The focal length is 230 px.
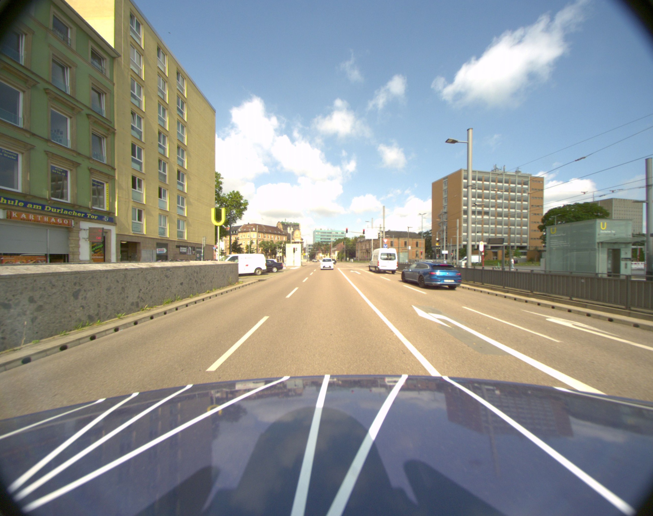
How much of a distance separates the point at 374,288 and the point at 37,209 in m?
19.4

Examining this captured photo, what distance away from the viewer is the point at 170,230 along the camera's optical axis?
78.1 feet

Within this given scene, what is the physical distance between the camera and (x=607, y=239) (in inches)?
615

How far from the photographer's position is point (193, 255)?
1098 inches

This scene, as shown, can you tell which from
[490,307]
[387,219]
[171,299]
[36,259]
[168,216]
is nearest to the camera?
[171,299]

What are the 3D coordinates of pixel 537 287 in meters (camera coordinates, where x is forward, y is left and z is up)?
(8.78, -8.02, -1.04)

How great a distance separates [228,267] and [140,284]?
18.3 feet

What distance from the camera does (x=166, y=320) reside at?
6568 millimetres

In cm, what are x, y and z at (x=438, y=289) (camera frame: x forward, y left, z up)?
(1023, -495, -127)

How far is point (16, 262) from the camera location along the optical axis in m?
12.3

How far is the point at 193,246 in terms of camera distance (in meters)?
27.9

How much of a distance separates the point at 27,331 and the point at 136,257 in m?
19.5

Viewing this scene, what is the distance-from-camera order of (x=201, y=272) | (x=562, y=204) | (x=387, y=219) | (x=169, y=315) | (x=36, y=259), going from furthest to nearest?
(x=562, y=204)
(x=387, y=219)
(x=36, y=259)
(x=201, y=272)
(x=169, y=315)

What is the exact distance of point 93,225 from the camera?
16104 mm

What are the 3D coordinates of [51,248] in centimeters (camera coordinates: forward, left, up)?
(1385, 1670, 73)

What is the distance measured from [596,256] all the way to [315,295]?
20.5 metres

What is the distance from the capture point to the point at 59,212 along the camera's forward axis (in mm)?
13930

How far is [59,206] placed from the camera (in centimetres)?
1407

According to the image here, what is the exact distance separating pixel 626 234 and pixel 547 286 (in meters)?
13.1

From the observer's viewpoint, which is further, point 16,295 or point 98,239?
point 98,239

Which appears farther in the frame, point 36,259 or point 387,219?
point 387,219

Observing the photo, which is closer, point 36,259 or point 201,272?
point 201,272

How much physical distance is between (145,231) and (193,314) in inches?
728
